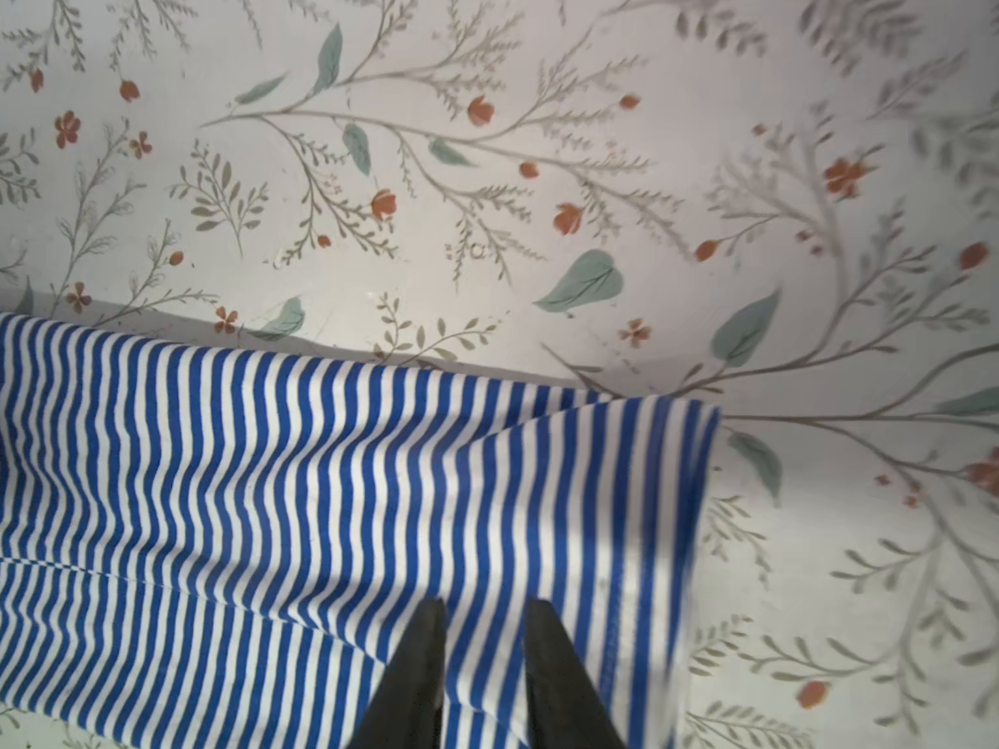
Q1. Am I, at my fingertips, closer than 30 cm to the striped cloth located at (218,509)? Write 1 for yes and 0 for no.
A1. 1

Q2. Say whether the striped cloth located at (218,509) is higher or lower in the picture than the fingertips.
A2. higher

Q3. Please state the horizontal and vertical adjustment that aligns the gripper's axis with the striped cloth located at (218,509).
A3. 11.2 cm left, 4.4 cm down

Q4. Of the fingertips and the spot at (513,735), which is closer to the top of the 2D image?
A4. the fingertips

